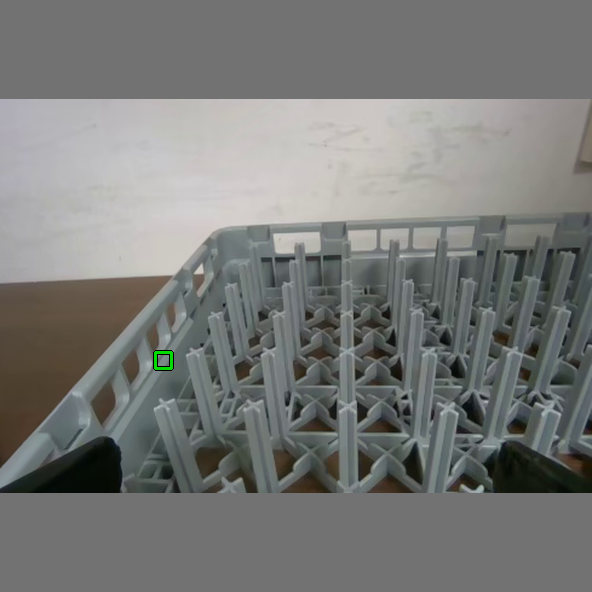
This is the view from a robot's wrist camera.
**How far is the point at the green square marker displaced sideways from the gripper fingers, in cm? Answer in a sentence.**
Measured sideways from the fingers, the position of the point at the green square marker is 12.3 cm to the left.

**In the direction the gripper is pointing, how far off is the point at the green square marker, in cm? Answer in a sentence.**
Only counting the approach direction, the point at the green square marker is forward of the fingertip plane by 21.9 cm.

